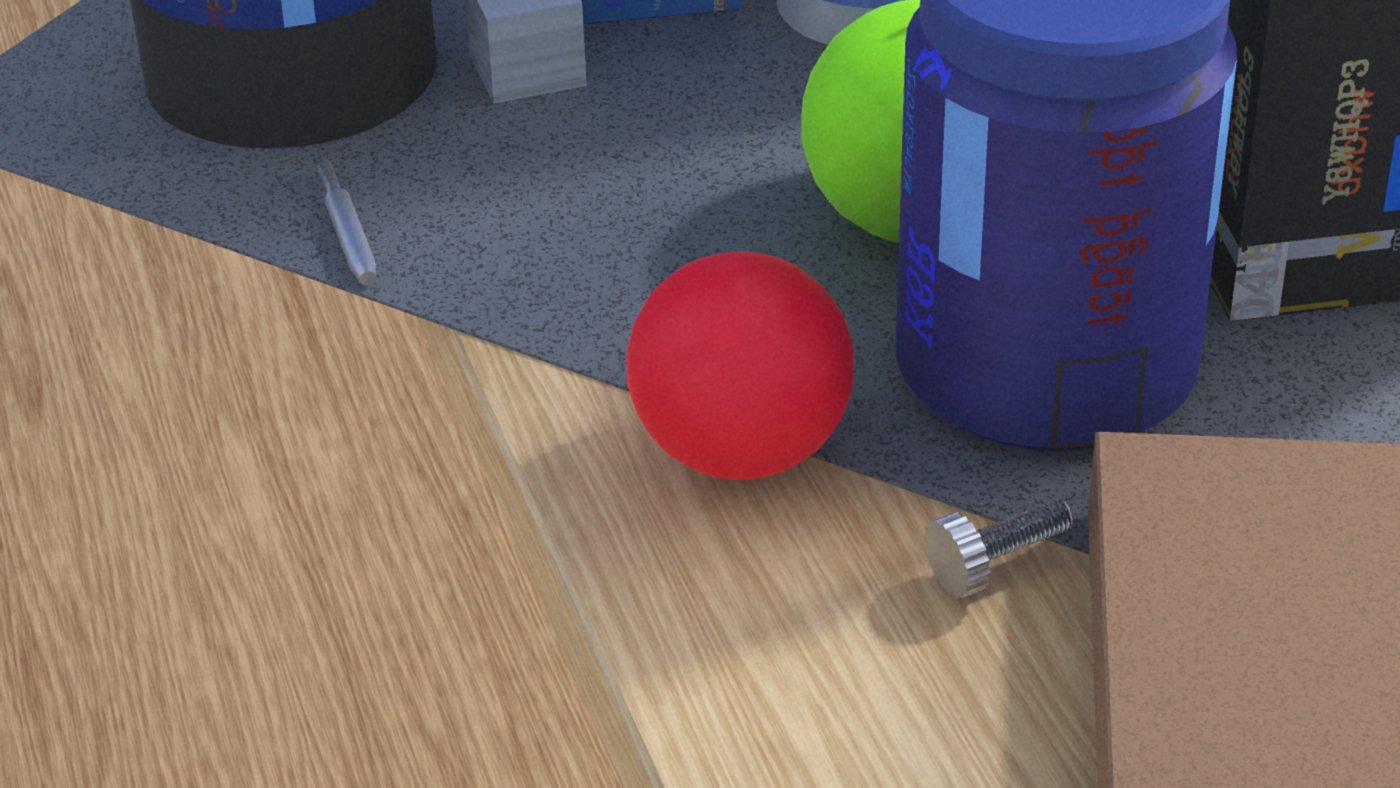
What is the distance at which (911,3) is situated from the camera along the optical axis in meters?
0.726

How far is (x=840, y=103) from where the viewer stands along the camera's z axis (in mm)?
712

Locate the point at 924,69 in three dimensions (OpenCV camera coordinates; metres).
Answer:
(0.052, -0.075, 0.629)

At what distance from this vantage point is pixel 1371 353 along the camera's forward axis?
703 millimetres

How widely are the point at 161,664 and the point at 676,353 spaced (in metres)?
1.400

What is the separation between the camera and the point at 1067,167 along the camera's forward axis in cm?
61.5

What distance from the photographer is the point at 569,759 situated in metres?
1.885

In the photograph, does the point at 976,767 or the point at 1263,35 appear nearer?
the point at 976,767

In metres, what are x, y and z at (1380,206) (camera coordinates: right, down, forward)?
(0.175, -0.048, 0.698)

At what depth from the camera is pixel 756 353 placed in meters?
0.632

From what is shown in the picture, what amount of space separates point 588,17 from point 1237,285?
0.234 m

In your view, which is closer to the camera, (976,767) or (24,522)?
(976,767)

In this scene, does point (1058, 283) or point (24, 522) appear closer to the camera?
point (1058, 283)

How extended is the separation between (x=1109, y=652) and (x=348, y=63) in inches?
12.25

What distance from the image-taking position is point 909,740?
600mm

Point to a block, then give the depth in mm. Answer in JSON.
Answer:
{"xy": [526, 46], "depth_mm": 797}

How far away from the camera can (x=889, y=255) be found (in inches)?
29.17

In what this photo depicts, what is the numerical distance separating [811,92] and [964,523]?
5.94 inches

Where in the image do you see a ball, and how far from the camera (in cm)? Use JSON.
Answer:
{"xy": [740, 365], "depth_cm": 63.2}
